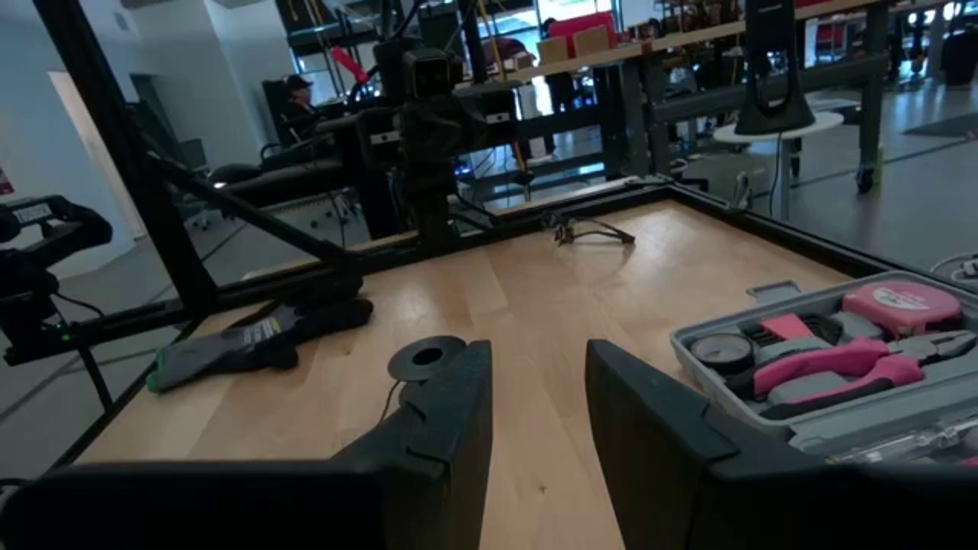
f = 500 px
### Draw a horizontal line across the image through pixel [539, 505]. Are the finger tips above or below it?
above

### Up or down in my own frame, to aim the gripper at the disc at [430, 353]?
down

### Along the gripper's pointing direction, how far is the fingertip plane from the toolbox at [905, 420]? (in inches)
5.0 in

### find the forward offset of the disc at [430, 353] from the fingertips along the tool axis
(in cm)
27.7 cm

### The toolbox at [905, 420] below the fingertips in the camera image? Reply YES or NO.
YES

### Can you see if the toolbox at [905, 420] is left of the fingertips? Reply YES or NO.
NO

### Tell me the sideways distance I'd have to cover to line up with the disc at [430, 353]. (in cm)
6.9 cm to the left

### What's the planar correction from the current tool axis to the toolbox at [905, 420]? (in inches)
8.2 in to the right, then 4.3 in down

